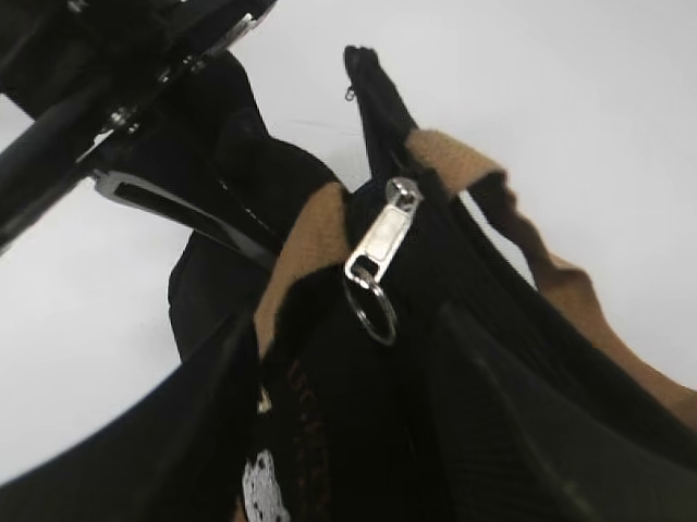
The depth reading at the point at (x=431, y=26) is 43.6 cm.
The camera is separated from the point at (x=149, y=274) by 32.8 cm.
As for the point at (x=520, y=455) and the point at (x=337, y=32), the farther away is the point at (x=337, y=32).
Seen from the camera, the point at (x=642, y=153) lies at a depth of 37.6 cm.
